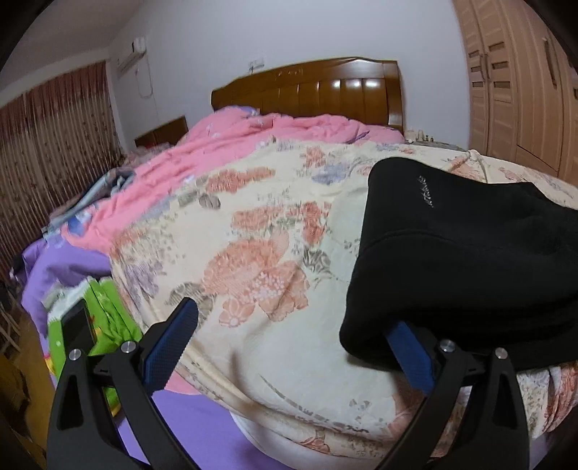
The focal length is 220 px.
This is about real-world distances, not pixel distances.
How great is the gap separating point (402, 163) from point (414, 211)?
0.328 ft

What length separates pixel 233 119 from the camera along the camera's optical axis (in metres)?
1.420

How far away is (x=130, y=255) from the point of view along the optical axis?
0.220 m

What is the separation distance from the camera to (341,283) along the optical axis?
0.175 m

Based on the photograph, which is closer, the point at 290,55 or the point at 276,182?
the point at 276,182

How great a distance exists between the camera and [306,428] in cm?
10.2

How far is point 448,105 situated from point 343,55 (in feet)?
3.061

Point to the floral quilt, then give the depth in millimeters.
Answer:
(253, 253), 216 millimeters

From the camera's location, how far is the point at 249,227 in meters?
0.261

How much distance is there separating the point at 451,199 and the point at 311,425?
20.2 centimetres

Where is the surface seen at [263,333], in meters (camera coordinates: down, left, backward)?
(0.067, 0.017, -0.147)

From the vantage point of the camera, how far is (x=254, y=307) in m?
0.164

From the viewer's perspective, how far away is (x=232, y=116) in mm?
1451

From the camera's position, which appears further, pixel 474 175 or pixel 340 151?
pixel 340 151

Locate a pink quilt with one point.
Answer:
(253, 133)

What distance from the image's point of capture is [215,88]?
74.32 inches

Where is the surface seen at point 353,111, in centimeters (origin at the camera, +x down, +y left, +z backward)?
(-95.1, -48.4, -141.6)

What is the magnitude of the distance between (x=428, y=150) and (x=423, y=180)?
0.361m

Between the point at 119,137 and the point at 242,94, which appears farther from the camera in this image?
the point at 119,137
